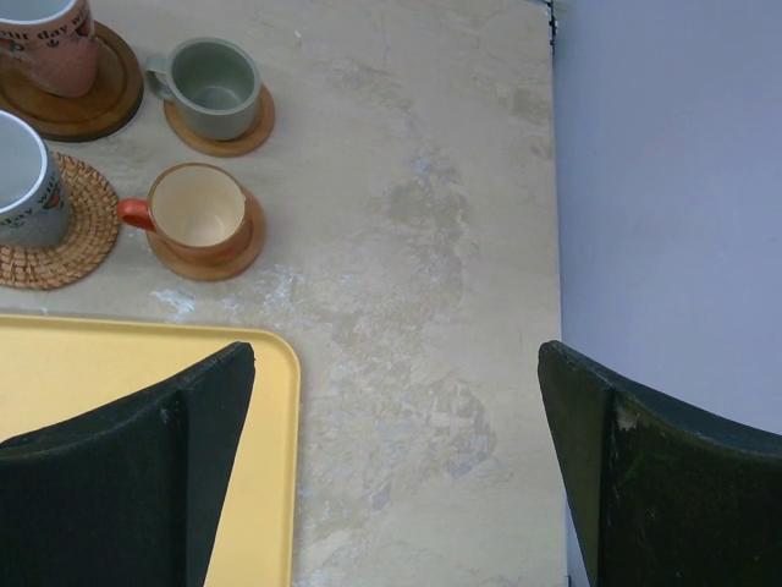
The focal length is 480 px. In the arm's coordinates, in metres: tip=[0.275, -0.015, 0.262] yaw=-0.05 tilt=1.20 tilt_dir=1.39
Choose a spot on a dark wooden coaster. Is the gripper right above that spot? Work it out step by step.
Dark wooden coaster: at (197, 272)
Where the gripper would land: (301, 404)
Offset right in the image ~ -0.087 m
Offset up in the image ~ 0.099 m
Image right, in the arm's axes = (cos(yaw), sin(yaw)) = (cos(-0.05), sin(-0.05)) = (0.999, -0.050)
Image up, in the arm's axes = (-sin(yaw), cos(yaw)) = (0.050, 0.999)
Move = offset right * image right + offset up * image up = -0.087 * (0.999, -0.050) + 0.099 * (0.050, 0.999) = (-0.082, 0.103) m
Target = tip + move = (0.275, -0.015) + (-0.082, 0.103) = (0.193, 0.088) m
Length of the move = sqrt((-0.082)**2 + 0.103**2) = 0.132 m
Lined up (within 0.02 m)? 0.132 >= 0.02, so no
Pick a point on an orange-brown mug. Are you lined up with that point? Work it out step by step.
Orange-brown mug: at (193, 208)
Where the gripper would land: (301, 404)
Offset right in the image ~ -0.088 m
Offset up in the image ~ 0.128 m
Image right, in the arm's axes = (cos(yaw), sin(yaw)) = (cos(-0.05), sin(-0.05)) = (0.999, -0.050)
Image up, in the arm's axes = (-sin(yaw), cos(yaw)) = (0.050, 0.999)
Move = offset right * image right + offset up * image up = -0.088 * (0.999, -0.050) + 0.128 * (0.050, 0.999) = (-0.082, 0.132) m
Target = tip + move = (0.275, -0.015) + (-0.082, 0.132) = (0.193, 0.117) m
Length of the move = sqrt((-0.082)**2 + 0.132**2) = 0.155 m
Lined up (within 0.02 m)? 0.155 >= 0.02, so no
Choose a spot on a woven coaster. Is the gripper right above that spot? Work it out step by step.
Woven coaster: at (61, 265)
Where the gripper would land: (301, 404)
Offset right in the image ~ -0.180 m
Offset up in the image ~ 0.094 m
Image right, in the arm's axes = (cos(yaw), sin(yaw)) = (cos(-0.05), sin(-0.05)) = (0.999, -0.050)
Image up, in the arm's axes = (-sin(yaw), cos(yaw)) = (0.050, 0.999)
Move = offset right * image right + offset up * image up = -0.180 * (0.999, -0.050) + 0.094 * (0.050, 0.999) = (-0.175, 0.103) m
Target = tip + move = (0.275, -0.015) + (-0.175, 0.103) = (0.100, 0.088) m
Length of the move = sqrt((-0.175)**2 + 0.103**2) = 0.203 m
Lined up (within 0.02 m)? 0.203 >= 0.02, so no
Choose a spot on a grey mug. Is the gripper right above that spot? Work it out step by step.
Grey mug: at (208, 76)
Where the gripper would land: (301, 404)
Offset right in the image ~ -0.095 m
Offset up in the image ~ 0.260 m
Image right, in the arm's axes = (cos(yaw), sin(yaw)) = (cos(-0.05), sin(-0.05)) = (0.999, -0.050)
Image up, in the arm's axes = (-sin(yaw), cos(yaw)) = (0.050, 0.999)
Move = offset right * image right + offset up * image up = -0.095 * (0.999, -0.050) + 0.260 * (0.050, 0.999) = (-0.082, 0.264) m
Target = tip + move = (0.275, -0.015) + (-0.082, 0.264) = (0.193, 0.249) m
Length of the move = sqrt((-0.082)**2 + 0.264**2) = 0.276 m
Lined up (within 0.02 m)? 0.276 >= 0.02, so no
